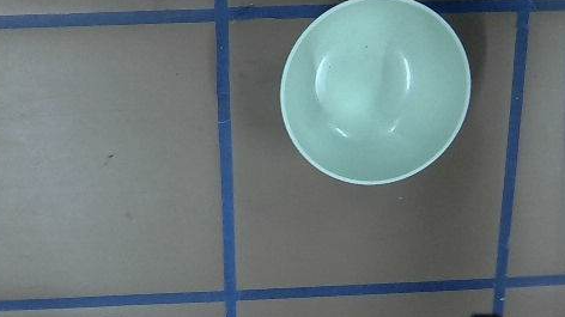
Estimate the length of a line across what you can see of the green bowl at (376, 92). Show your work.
True size ≈ 13.2 cm
Edges: (280, 89), (469, 89)
Size in the image = 469 − 280 = 189 px
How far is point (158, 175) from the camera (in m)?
0.453
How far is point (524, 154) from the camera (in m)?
0.460
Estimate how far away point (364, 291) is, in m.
0.483
